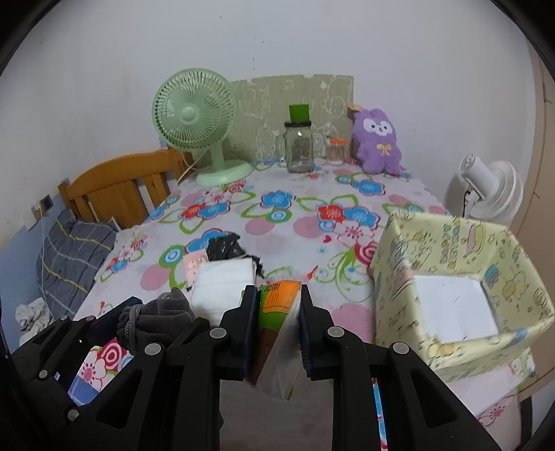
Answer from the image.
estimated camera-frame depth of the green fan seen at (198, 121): 41.0 cm
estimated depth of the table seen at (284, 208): 41.6 cm
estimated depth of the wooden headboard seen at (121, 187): 73.7 cm
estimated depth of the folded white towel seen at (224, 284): 21.1 cm
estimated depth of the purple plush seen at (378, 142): 49.3 cm
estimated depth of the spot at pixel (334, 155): 57.9 cm
